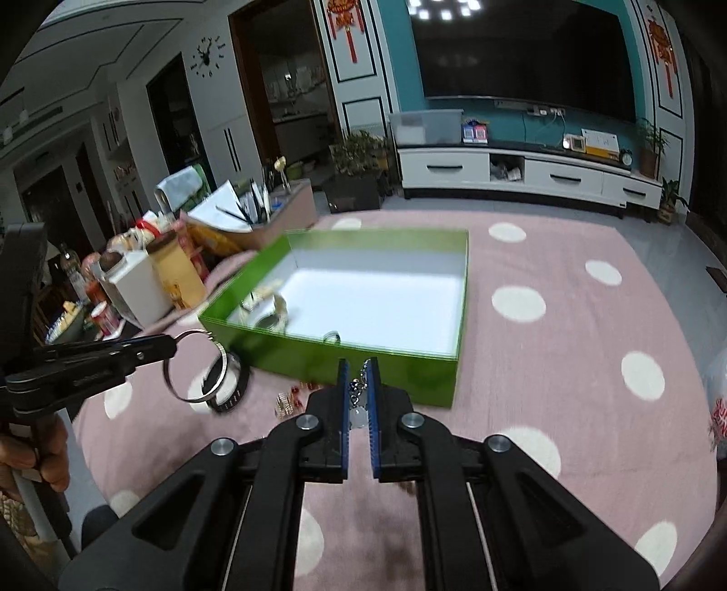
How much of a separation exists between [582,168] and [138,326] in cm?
219.0

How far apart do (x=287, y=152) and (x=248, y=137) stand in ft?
2.16

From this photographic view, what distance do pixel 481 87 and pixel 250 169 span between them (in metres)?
2.25

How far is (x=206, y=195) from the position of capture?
648mm

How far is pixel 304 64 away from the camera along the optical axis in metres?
2.96

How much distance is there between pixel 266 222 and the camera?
0.50 meters

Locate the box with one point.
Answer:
[355,364]

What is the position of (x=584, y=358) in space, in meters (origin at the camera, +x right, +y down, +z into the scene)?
(0.239, 0.067, 0.220)

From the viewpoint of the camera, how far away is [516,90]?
1.27m

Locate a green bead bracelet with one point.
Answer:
(357,396)

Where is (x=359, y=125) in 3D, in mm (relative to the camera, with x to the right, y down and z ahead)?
(-2, -1314, 1889)

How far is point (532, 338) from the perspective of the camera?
0.856ft

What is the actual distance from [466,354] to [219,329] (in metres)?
0.26

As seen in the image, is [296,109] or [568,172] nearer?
[568,172]

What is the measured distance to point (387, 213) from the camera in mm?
584

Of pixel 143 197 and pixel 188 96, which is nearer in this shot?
pixel 188 96

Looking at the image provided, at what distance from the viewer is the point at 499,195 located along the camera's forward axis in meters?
1.62

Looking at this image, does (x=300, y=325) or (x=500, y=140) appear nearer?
(x=300, y=325)

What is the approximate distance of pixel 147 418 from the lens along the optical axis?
25.1cm
